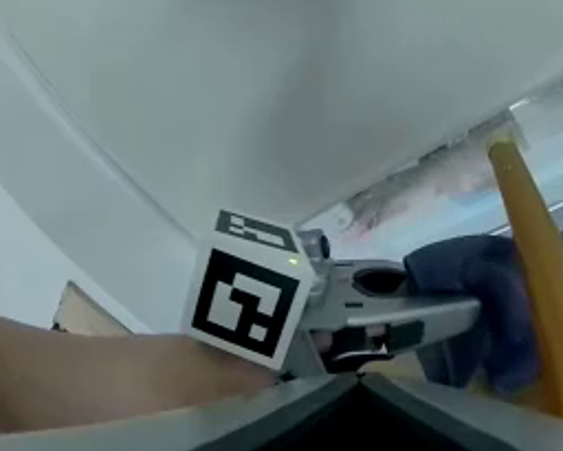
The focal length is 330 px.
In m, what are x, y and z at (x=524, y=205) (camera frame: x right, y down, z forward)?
(0.148, -0.012, 0.168)

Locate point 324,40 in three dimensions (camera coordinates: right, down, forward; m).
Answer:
(0.048, -0.247, 0.409)

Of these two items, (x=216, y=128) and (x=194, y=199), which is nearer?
(x=216, y=128)

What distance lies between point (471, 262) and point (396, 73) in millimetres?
298

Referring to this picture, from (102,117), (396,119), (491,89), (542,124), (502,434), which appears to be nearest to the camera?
(502,434)

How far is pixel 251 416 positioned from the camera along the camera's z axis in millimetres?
78

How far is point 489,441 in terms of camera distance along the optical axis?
0.056 metres

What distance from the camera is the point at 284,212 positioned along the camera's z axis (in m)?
0.631

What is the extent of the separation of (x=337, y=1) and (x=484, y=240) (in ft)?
1.156

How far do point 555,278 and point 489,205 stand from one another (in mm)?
683

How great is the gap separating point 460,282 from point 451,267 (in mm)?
13

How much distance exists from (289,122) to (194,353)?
38.8 centimetres

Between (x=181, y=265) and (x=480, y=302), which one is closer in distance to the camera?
(x=480, y=302)

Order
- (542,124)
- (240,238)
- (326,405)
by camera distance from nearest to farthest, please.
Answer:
(326,405)
(240,238)
(542,124)

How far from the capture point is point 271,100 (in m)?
0.500

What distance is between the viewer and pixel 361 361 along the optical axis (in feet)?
0.679

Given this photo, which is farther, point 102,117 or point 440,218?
point 440,218

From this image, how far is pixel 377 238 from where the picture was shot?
3.261 feet

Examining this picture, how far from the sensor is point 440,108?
1.276 ft

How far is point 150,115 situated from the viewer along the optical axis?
0.633 metres

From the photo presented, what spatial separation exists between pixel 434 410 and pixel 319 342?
12.8 cm

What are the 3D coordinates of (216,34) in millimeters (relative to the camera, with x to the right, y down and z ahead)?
(-108, -285, 473)

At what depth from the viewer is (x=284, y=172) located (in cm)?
57.3
